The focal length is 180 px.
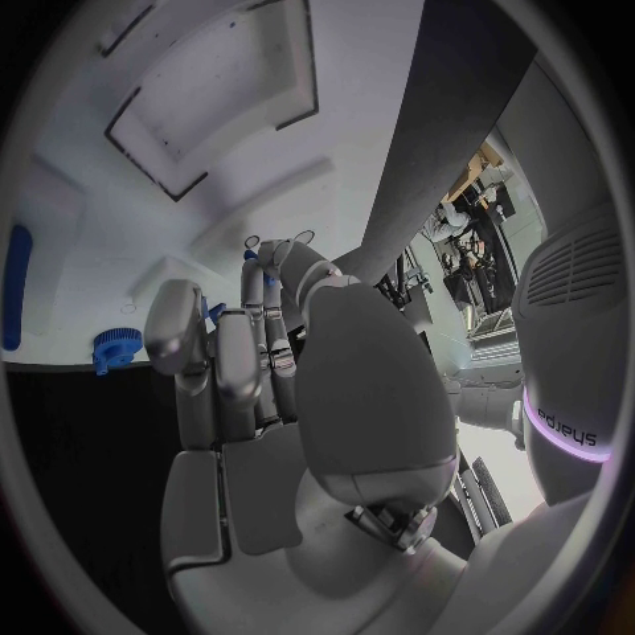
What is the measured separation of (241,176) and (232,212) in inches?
0.87

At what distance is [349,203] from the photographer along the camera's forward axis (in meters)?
0.148

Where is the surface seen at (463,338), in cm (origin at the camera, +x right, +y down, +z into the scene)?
(276.7, 31.4, 257.6)

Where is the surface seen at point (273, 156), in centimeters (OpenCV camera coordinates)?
(-2.2, -7.0, 8.0)

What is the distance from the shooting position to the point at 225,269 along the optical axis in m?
0.143

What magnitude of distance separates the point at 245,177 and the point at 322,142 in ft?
0.154

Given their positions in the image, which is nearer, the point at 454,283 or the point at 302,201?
the point at 302,201

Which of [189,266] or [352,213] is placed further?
[352,213]

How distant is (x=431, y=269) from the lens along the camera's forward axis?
2.579 m

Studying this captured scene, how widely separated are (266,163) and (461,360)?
3863 millimetres

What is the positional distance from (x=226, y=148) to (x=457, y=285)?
335.8cm

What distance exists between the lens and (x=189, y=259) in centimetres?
11.1

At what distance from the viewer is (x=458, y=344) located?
102.46 inches

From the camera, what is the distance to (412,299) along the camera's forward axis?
143.7 cm

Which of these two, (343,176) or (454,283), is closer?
(343,176)

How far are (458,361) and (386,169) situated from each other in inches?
147.07

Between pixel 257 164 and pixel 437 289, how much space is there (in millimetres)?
3323

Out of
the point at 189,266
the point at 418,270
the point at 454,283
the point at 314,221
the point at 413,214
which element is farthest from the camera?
the point at 454,283

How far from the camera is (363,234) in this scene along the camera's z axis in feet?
0.742

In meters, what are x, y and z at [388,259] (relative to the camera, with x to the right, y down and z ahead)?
(0.194, -0.117, 0.426)

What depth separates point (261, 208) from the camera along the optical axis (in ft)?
0.350

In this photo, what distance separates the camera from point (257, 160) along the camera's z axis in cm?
7.8

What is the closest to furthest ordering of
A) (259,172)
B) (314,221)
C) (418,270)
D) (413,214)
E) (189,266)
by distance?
(259,172)
(189,266)
(314,221)
(413,214)
(418,270)
